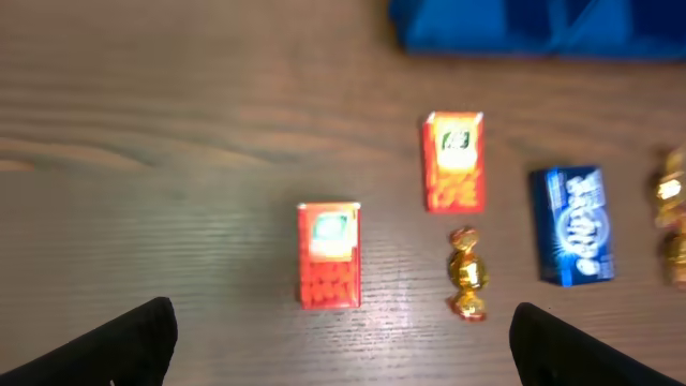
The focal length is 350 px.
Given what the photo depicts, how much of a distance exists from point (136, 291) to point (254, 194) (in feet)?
0.295

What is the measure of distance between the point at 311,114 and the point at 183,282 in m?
0.132

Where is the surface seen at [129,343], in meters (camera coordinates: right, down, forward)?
(-0.048, 0.035, 0.081)

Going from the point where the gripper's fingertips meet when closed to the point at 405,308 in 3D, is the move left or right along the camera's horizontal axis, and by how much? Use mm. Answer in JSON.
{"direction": "right", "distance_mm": 45}

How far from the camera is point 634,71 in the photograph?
0.867 feet

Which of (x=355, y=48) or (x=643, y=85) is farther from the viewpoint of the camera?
(x=643, y=85)

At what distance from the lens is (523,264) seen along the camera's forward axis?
9.36 inches

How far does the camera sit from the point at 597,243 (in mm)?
222

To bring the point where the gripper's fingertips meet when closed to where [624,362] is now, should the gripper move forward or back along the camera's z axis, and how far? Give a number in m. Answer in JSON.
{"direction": "back", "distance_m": 0.034}

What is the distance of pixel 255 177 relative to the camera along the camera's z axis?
22.1cm

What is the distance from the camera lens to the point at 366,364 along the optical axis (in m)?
0.218

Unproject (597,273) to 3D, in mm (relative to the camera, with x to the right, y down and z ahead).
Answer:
(168, 51, 221)

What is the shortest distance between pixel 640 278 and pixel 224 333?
29.0 centimetres

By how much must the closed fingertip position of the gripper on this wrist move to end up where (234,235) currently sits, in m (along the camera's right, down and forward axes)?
(-0.063, -0.010, 0.120)

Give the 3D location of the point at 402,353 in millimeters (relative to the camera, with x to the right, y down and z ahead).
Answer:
(43, 102, 222)

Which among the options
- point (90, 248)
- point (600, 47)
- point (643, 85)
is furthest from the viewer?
point (643, 85)

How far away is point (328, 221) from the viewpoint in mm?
211

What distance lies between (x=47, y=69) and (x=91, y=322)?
156 millimetres

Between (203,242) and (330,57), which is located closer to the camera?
(203,242)

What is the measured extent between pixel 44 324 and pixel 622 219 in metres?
0.384

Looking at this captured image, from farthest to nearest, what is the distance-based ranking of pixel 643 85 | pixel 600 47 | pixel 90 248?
1. pixel 643 85
2. pixel 600 47
3. pixel 90 248

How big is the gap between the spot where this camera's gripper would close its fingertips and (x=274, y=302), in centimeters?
12.8

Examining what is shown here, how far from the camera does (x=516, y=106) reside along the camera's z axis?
0.249 metres

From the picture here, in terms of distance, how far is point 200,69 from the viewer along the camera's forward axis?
22.4 cm

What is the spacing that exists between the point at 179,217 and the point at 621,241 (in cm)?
30.5

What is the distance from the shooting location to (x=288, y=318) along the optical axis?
21.5 cm
